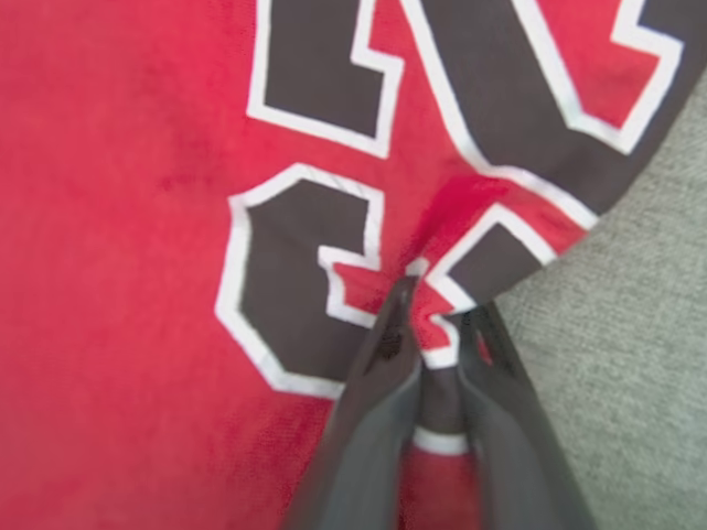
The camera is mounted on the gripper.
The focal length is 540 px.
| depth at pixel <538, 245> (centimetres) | 8.0 |
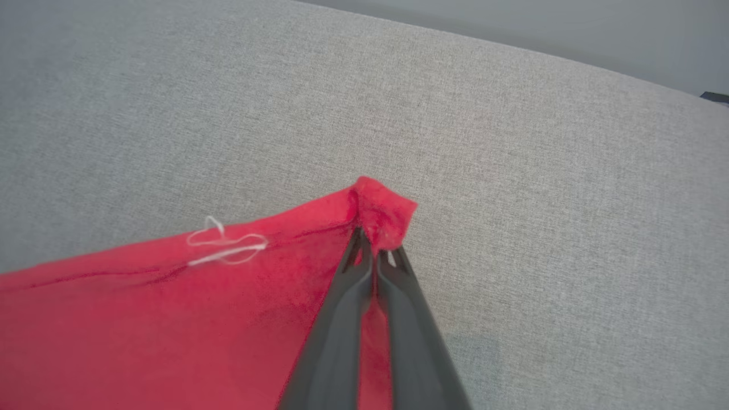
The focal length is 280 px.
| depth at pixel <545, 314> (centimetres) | 17.5 |
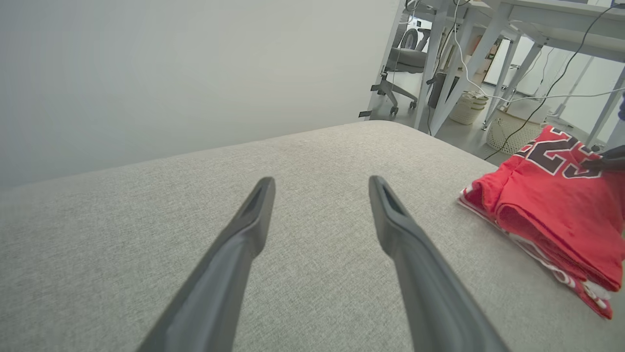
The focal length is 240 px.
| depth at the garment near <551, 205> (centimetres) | 27.4 |
